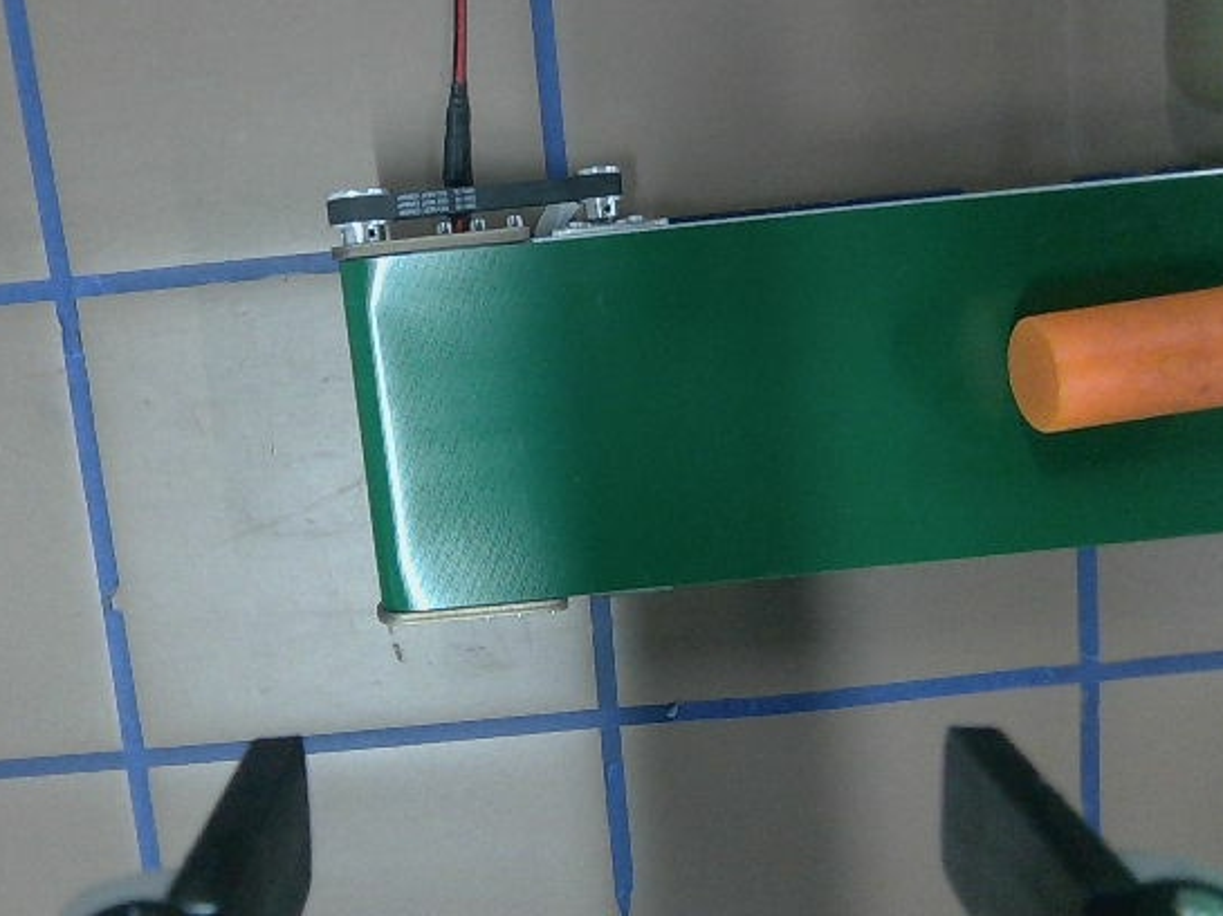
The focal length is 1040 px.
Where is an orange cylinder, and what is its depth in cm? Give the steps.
Pixel: (1170, 353)
Edges: (1123, 304), (1141, 419)
Size in the image = sqrt((1141 - 1123)**2 + (419 - 304)**2) = 116 px
Actual size ~ 4.4 cm
Distance = focal length * actual size / size in the image = 1040 * 4.4 / 116 = 39.4 cm
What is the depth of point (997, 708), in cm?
52.0
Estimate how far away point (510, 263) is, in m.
0.419
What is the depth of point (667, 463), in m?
0.429
